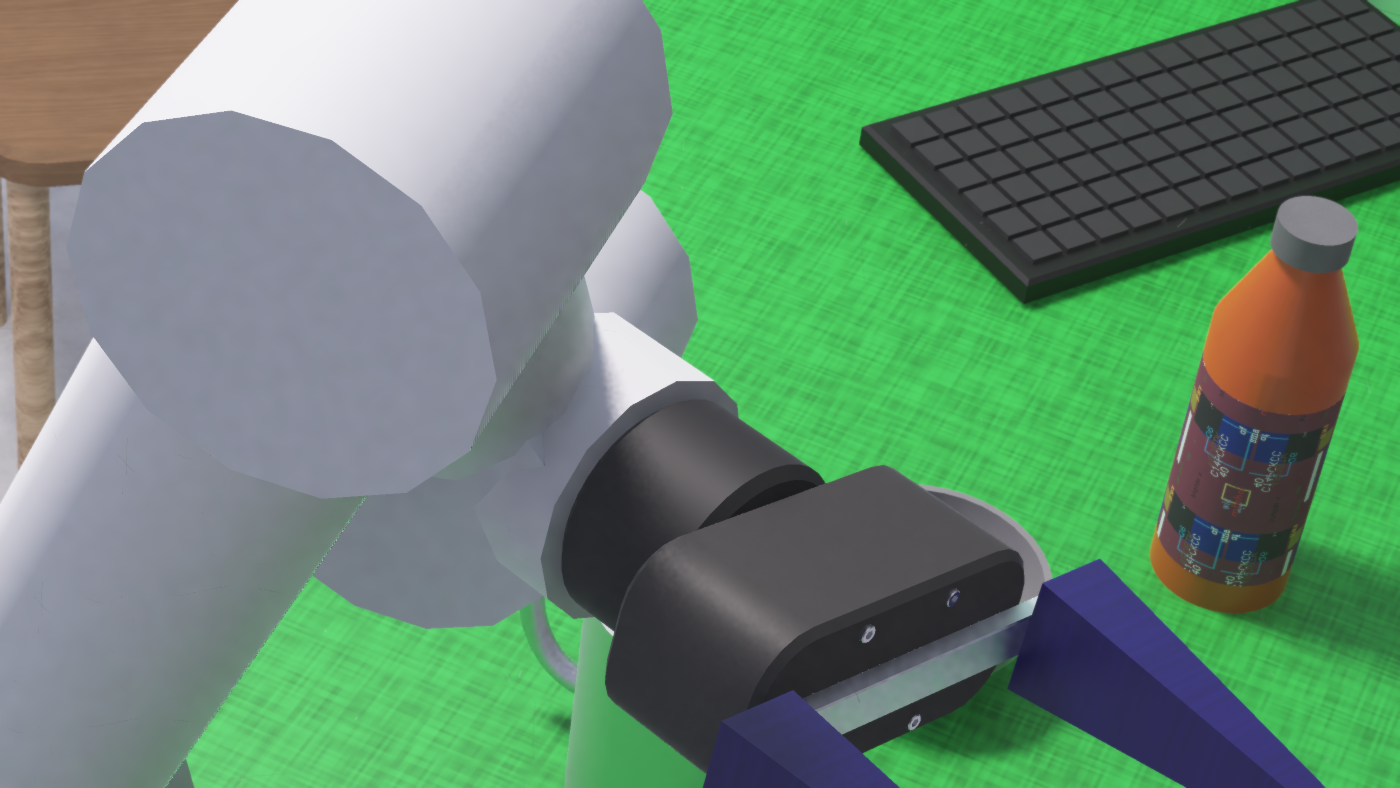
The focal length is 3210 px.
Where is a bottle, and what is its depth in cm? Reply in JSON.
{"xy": [1261, 417], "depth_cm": 121.4}
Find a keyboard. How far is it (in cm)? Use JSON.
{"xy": [1156, 144], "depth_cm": 149.3}
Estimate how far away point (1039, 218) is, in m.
1.44
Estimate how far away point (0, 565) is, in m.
0.79
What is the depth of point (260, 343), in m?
0.67
